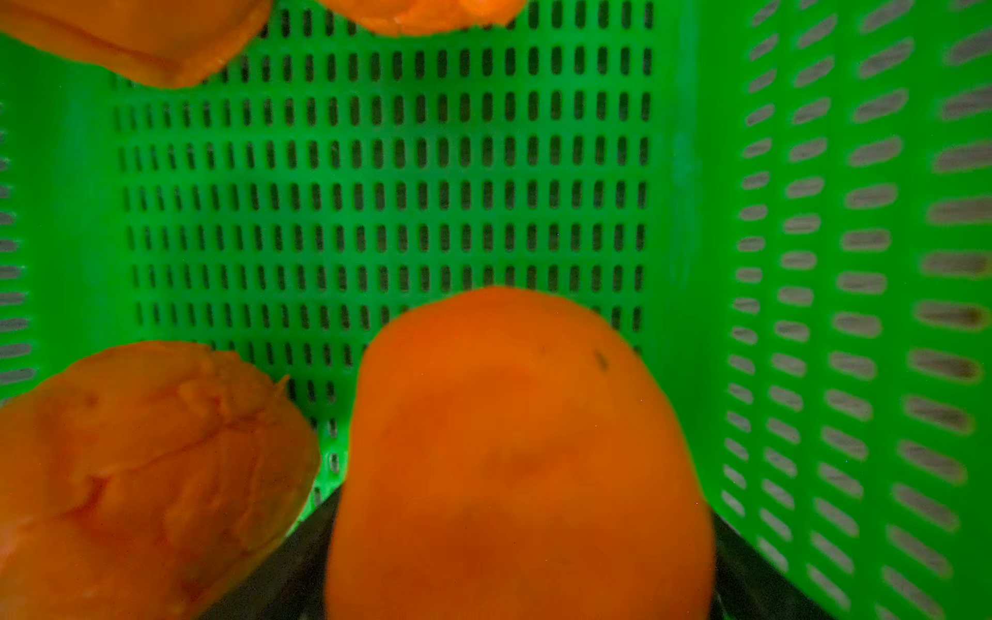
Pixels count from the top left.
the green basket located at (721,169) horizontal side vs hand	Right
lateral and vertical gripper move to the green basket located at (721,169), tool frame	Right 63 millimeters, then up 74 millimeters
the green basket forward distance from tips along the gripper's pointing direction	43 millimeters
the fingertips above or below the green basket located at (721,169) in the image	Below
